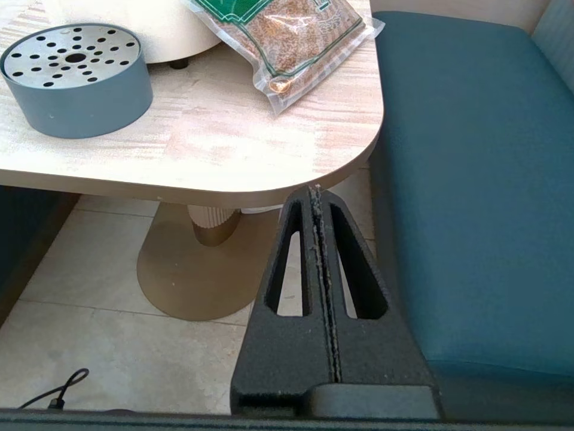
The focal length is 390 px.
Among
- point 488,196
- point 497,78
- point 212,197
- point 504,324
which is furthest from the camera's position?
point 497,78

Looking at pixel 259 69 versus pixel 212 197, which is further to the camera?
pixel 259 69

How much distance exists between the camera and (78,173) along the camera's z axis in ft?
1.00

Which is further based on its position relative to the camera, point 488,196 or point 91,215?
point 91,215

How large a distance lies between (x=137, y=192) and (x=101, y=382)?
782 millimetres

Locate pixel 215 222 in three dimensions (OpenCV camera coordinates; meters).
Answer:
(-0.207, 0.019, 1.096)

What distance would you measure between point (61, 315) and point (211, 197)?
2.972 ft

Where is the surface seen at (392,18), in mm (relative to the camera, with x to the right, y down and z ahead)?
(317, -597, 1169)

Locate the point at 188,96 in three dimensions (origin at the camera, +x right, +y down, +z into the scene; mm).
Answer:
(-101, -121, 387)

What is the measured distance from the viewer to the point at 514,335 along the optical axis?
0.54 metres

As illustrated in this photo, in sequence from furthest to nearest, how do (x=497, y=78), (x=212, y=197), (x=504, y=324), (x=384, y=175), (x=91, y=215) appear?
(x=91, y=215) → (x=497, y=78) → (x=384, y=175) → (x=504, y=324) → (x=212, y=197)

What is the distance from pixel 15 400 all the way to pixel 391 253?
35.62 inches

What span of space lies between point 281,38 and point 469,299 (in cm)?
44.1

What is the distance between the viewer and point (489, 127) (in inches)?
32.64

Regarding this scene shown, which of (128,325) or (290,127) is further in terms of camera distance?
(128,325)

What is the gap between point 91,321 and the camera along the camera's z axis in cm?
98.3

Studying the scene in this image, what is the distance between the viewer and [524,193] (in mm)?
702

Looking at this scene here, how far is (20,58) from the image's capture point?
0.33m

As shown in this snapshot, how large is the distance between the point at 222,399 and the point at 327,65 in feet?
2.58

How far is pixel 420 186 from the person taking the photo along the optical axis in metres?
0.71

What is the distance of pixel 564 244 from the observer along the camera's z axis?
0.63 m

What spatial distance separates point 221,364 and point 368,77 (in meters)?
0.78

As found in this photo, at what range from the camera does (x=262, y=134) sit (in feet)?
1.14
